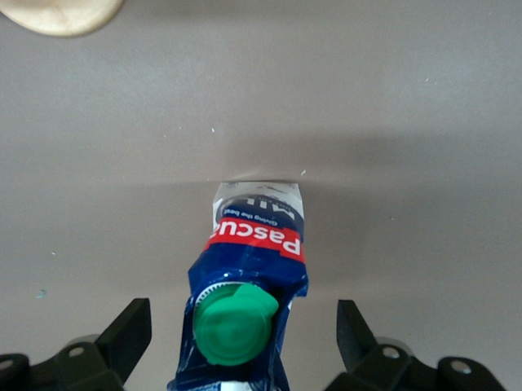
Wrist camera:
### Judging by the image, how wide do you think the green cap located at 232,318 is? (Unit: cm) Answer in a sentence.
Edge to edge, the green cap located at 232,318 spans 3.1 cm.

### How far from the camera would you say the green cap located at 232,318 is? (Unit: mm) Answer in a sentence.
The estimated depth of the green cap located at 232,318 from the camera is 125 mm.

